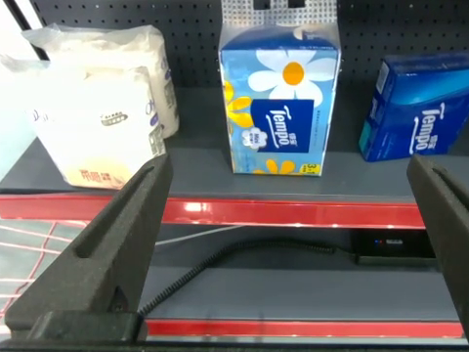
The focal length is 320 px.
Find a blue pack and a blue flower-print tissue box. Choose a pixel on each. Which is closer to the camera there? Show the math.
Blue pack: at (431, 86), depth ~ 41.4 cm
Blue flower-print tissue box: at (278, 53), depth ~ 34.8 cm
Compare the depths: 34.8 < 41.4
Answer: blue flower-print tissue box
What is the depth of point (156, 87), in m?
0.479
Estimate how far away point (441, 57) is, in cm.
42.7
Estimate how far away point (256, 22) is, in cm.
36.9
